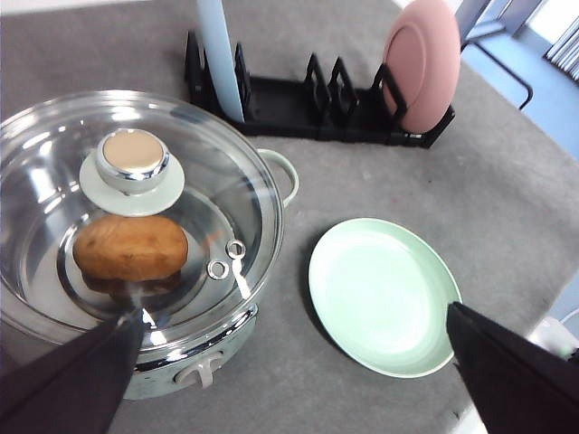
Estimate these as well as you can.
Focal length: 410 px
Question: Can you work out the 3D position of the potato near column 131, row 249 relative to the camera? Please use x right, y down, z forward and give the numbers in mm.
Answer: -143, 28, 347

